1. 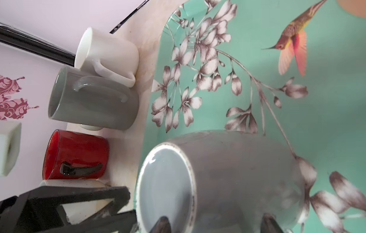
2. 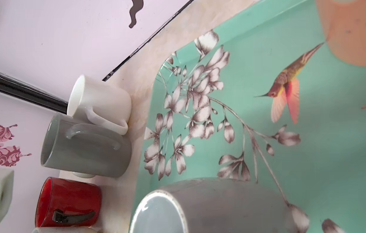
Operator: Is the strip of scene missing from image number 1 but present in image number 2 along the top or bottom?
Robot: top
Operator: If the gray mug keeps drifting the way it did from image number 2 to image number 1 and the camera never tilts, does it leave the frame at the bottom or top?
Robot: top
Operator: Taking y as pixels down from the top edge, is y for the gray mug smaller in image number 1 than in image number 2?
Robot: yes
